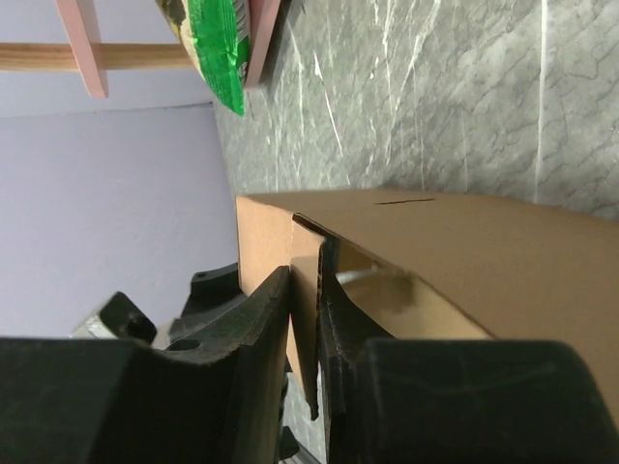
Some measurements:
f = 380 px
jaw tip to the cardboard at (471, 266) distance ... 7.3 centimeters
